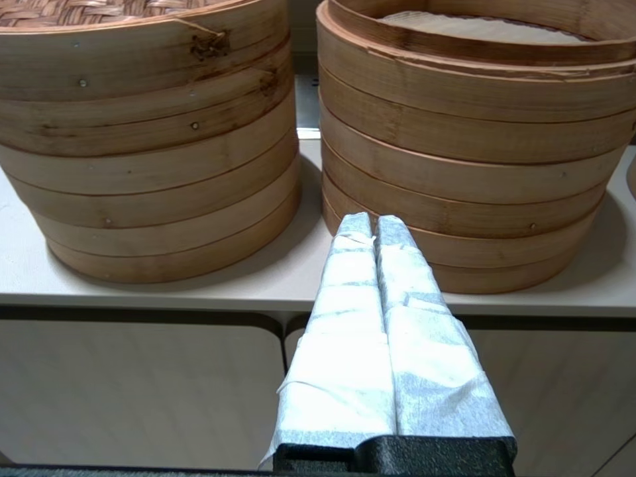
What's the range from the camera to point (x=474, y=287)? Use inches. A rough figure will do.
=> 14 in
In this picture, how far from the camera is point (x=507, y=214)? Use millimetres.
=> 302 mm
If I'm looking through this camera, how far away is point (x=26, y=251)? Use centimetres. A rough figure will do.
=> 42 cm
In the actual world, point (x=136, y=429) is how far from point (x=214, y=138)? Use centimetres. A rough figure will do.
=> 41 cm
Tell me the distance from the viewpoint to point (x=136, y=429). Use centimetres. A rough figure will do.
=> 54 cm
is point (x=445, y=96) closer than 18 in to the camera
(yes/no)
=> yes
